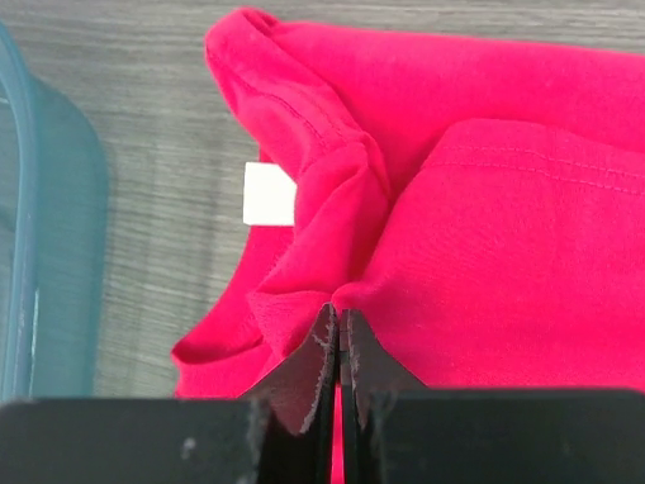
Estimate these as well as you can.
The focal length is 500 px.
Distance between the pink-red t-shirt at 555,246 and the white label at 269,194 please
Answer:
Around 11.3 cm
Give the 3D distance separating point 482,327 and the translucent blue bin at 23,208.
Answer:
Around 16.7 cm
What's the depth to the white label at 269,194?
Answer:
Around 21.0 cm
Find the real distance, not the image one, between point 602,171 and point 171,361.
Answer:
Around 20.7 cm
